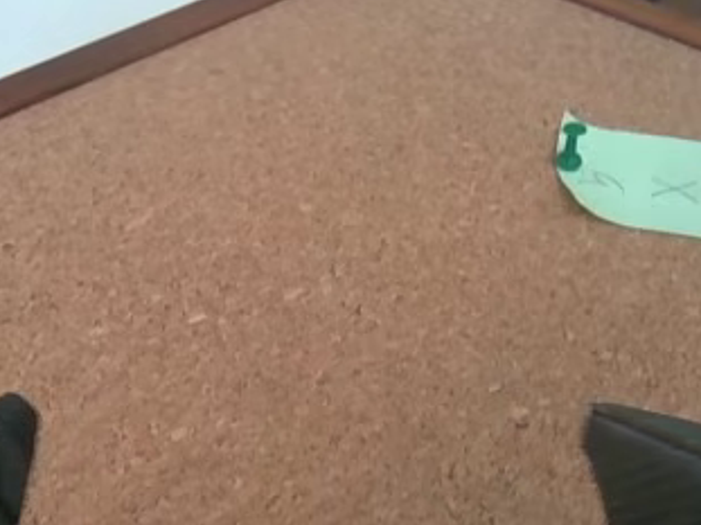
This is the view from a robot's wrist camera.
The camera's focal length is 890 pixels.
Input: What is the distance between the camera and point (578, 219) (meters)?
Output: Estimated at 0.255 m.
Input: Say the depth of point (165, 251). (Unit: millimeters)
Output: Maybe 226 mm.
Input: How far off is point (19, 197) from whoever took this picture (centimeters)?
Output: The camera is 23.8 cm from point (19, 197).
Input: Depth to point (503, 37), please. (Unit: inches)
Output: About 13.4 in from the camera.
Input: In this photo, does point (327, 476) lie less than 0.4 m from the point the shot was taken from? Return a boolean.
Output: true
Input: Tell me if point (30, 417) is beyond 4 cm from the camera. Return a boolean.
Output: true
